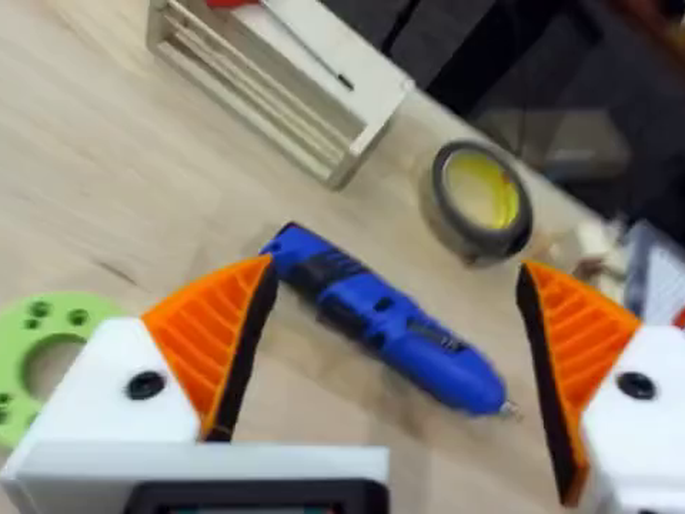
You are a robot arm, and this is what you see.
The stubby bright-blue cylindrical screwdriver is approximately 47 mm in width.
The longest side of the stubby bright-blue cylindrical screwdriver is approximately 206 mm.
From the stubby bright-blue cylindrical screwdriver @ (387, 323) to the white slatted wooden rack @ (273, 72) it is 211 mm.
